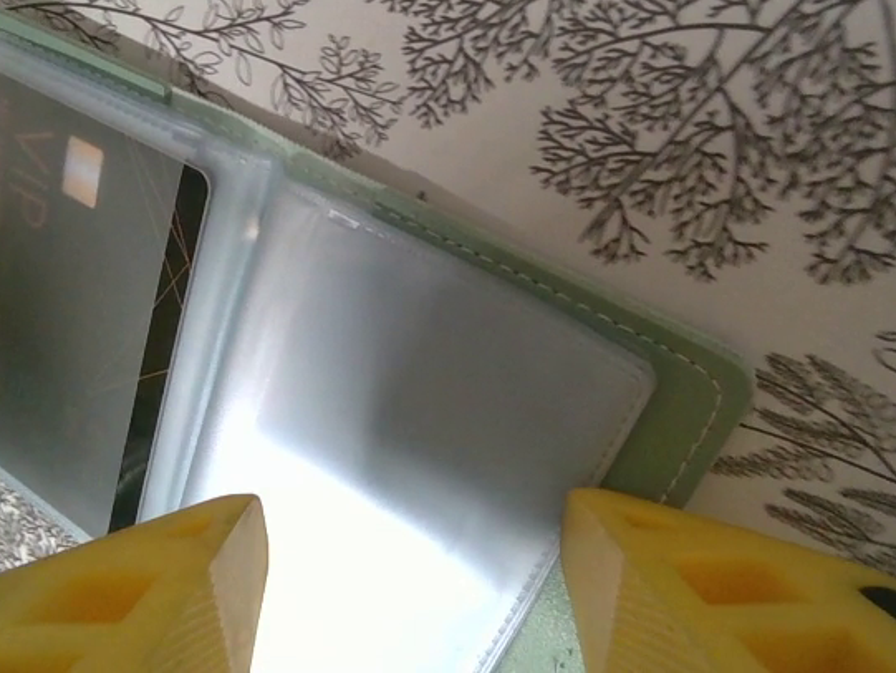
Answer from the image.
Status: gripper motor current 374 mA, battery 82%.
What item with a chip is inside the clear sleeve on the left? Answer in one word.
Card
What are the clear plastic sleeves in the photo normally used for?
Holding cards
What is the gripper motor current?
374 mA
Does the card holder seen at (674, 377) lie left or right of the jaws?
Right
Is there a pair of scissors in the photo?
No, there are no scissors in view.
